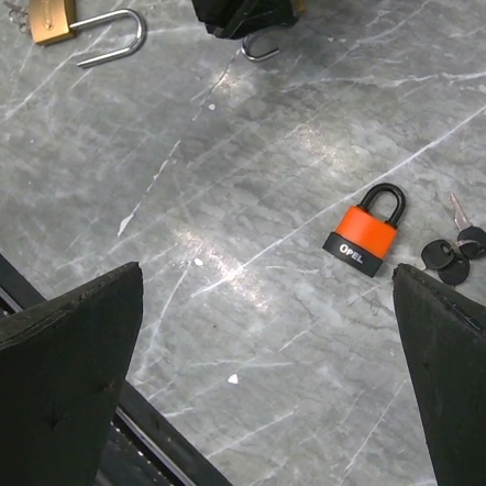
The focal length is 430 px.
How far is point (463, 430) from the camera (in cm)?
9.1
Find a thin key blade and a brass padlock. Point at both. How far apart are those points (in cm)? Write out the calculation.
Thin key blade: pixel (462, 221), depth ≈ 33.1 cm
Brass padlock: pixel (51, 7), depth ≈ 44.0 cm
Offset in the image plane ≈ 43.6 cm
Depth offset = 44.0 - 33.1 = 10.9 cm
Straight-line distance = √(offset in the image plane² + depth offset²) = √(43.6² + 10.9²) = 44.9 cm
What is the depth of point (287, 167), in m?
0.37
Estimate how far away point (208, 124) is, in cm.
39.8
